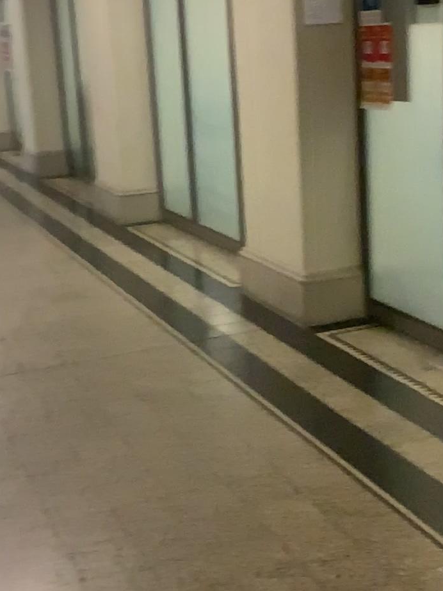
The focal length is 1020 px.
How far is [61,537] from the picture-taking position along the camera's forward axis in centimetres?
322

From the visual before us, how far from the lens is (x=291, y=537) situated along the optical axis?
124 inches

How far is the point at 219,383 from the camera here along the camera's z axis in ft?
14.8

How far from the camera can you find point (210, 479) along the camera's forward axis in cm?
357

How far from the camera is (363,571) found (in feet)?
9.63

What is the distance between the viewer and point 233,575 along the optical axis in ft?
9.67

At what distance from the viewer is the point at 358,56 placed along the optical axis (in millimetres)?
4840

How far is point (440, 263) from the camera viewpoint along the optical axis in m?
4.49

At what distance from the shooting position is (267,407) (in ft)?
13.8
